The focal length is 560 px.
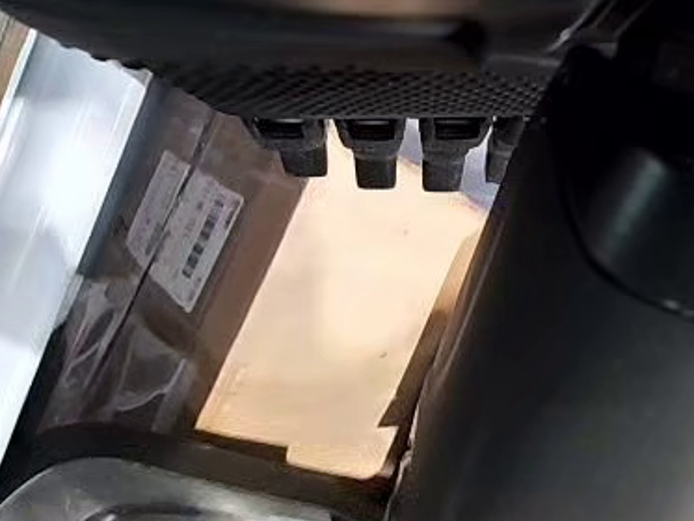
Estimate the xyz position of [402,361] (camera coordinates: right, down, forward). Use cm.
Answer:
(3.8, 6.7, 37.9)

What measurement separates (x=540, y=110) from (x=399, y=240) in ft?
0.925

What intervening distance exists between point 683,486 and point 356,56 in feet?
0.221

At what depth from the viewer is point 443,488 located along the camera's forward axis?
0.086m

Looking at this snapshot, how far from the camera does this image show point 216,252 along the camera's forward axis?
33.2 centimetres

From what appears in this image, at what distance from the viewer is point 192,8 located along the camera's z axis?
0.058 m

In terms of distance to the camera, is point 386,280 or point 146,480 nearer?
point 146,480

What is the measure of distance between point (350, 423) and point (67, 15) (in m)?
0.336

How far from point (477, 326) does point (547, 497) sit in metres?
0.025

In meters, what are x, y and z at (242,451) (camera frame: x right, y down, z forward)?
(-0.056, 0.105, 0.331)

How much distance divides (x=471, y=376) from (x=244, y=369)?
0.254 m

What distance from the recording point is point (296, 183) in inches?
12.01

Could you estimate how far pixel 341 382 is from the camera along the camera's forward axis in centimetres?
35.7

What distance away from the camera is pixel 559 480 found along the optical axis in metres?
0.073

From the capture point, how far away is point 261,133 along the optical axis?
13.1cm

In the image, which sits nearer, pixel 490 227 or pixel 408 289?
pixel 490 227

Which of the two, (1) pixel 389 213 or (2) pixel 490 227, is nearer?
(2) pixel 490 227

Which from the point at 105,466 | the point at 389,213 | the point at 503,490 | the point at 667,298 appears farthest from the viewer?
the point at 389,213

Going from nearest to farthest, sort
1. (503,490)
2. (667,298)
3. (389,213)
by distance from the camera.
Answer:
(667,298) < (503,490) < (389,213)

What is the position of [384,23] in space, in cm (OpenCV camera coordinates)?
(0.4, -2.4, 5.7)

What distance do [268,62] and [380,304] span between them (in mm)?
292

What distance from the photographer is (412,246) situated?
1.154ft

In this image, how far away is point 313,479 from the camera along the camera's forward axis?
12.88 inches
